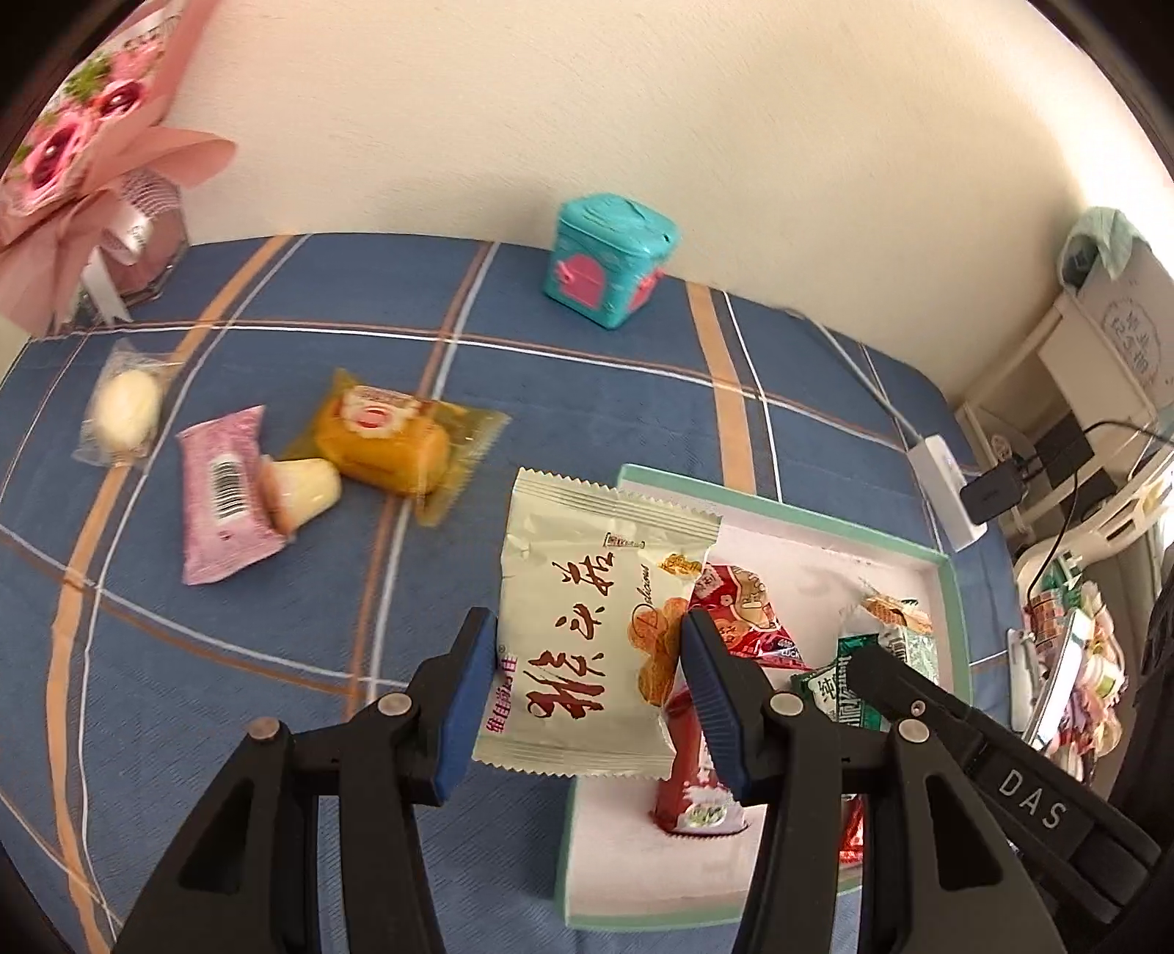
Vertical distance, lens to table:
219 mm
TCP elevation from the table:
92 mm
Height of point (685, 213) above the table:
67 mm
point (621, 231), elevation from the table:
81 mm
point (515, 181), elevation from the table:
62 mm
